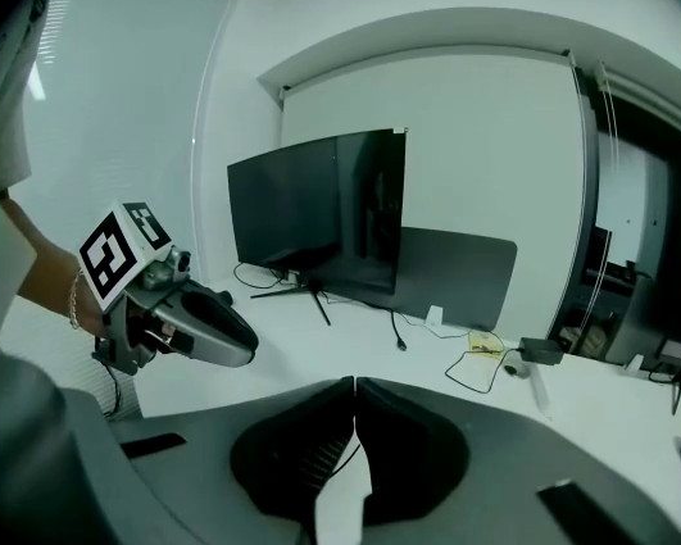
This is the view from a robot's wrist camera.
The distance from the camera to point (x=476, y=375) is 309 mm.
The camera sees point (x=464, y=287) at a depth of 431 mm.
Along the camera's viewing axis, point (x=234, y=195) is 668 mm out.
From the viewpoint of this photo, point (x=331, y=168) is 439 mm away.
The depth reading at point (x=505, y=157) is 463 mm.
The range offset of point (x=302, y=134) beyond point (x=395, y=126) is 248 mm.
